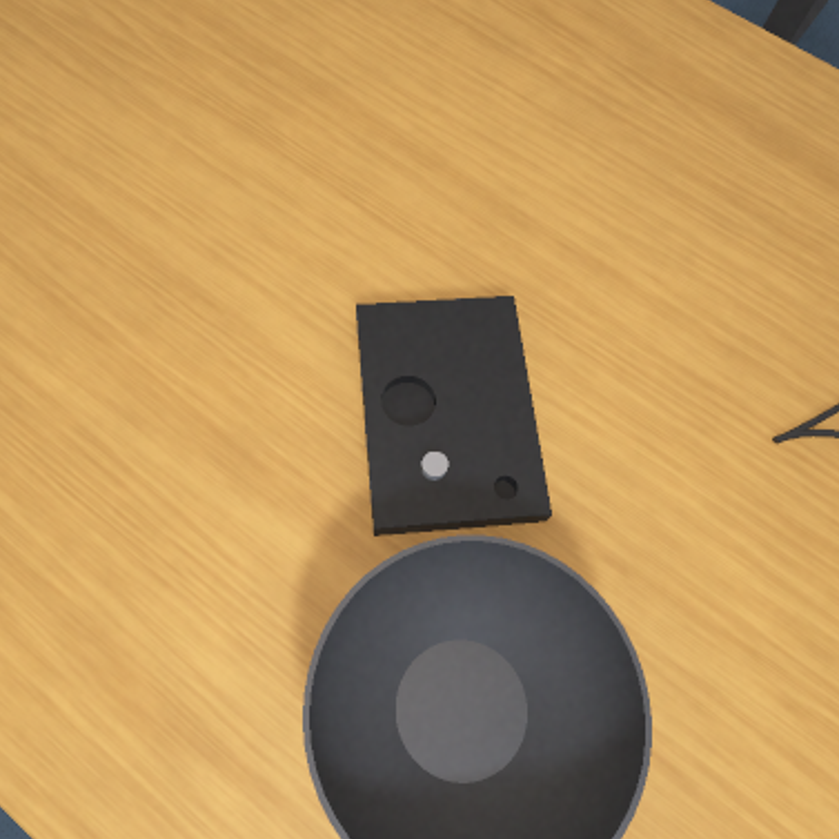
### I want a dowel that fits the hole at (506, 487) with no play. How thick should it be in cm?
1.5

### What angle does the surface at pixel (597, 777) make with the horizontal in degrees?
61

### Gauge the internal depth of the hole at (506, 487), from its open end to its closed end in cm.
1.1

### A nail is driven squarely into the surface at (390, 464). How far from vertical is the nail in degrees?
0

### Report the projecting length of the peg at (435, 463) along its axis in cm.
0.7

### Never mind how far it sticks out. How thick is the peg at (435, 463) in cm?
1.6

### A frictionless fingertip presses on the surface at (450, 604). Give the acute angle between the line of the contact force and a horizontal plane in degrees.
46

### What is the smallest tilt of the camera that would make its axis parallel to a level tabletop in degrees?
68

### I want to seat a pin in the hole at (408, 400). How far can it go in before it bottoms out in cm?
1.0

